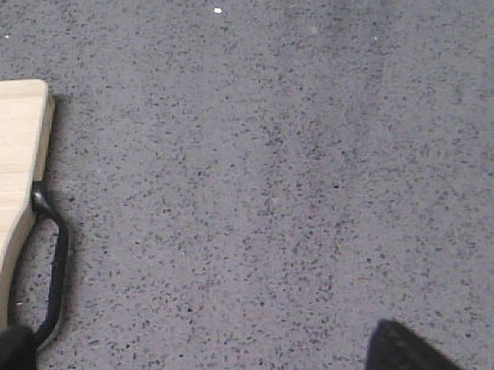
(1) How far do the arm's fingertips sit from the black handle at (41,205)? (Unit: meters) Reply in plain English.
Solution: I'd put it at 0.21 m.
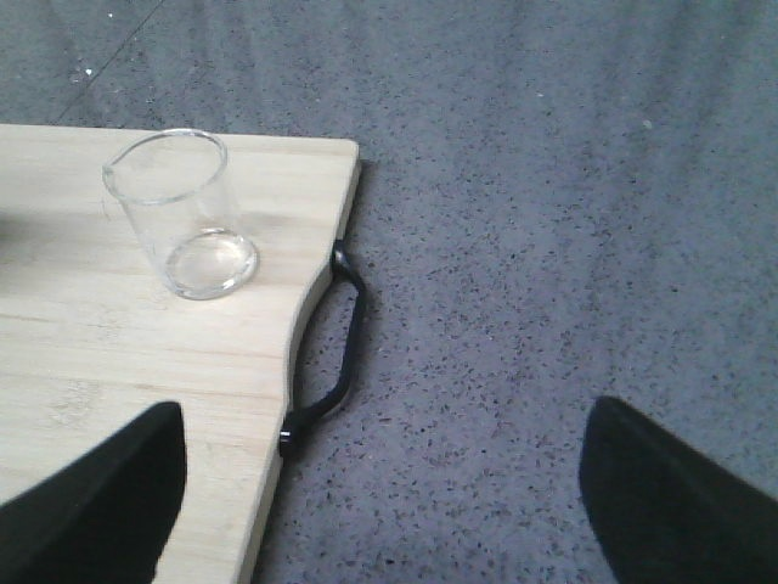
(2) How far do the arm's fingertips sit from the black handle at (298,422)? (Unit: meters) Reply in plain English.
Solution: I'd put it at 0.12 m.
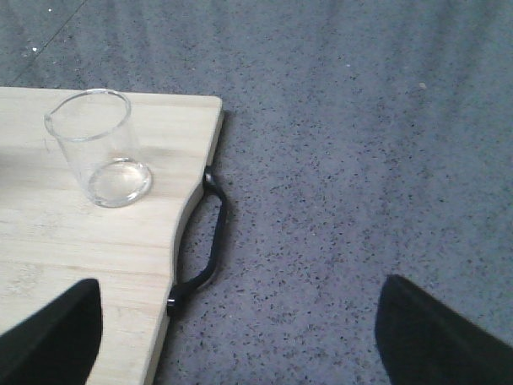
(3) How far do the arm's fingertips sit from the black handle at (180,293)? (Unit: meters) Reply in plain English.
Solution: I'd put it at 0.12 m.
